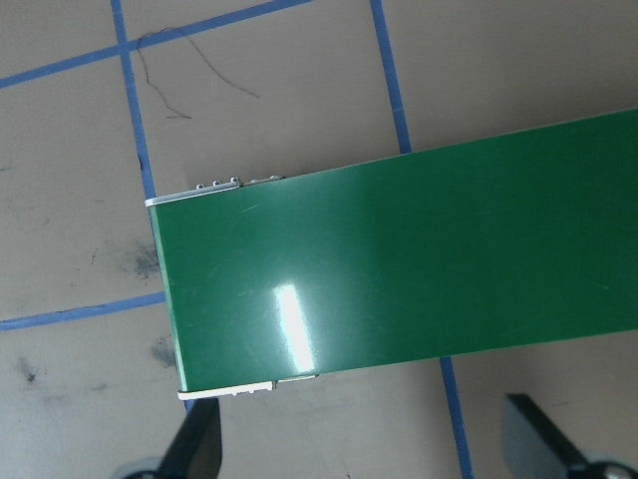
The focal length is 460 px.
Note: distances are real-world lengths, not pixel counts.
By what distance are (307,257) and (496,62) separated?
0.234 metres

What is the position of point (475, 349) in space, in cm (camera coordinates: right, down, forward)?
(11.1, 8.4, 34.2)

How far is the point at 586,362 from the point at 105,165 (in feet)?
1.549

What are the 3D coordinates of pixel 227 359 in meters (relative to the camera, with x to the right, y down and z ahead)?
(-0.076, 0.097, 0.364)

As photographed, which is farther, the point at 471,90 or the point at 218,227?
the point at 471,90

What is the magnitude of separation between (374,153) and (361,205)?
80 mm

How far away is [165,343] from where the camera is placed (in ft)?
1.447

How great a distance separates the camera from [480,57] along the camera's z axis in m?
0.397

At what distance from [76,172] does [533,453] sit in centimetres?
46.1

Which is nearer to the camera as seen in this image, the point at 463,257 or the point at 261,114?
the point at 463,257

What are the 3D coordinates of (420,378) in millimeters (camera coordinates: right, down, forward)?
(84, 125, 407)

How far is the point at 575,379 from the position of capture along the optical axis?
1.275 feet

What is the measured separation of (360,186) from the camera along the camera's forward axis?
0.350 meters

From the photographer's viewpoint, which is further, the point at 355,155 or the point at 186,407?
the point at 186,407

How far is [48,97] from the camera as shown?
17.92 inches

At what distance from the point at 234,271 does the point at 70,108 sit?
25.3cm

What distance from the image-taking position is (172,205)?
36.4 cm

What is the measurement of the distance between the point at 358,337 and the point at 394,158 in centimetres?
13.9

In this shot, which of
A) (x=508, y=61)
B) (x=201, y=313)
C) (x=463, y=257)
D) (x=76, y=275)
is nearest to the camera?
(x=463, y=257)

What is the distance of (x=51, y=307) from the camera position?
18.03 inches

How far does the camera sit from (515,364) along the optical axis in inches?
15.56

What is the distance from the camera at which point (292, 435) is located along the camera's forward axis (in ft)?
1.393

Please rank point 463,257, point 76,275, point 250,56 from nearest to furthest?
point 463,257 → point 250,56 → point 76,275
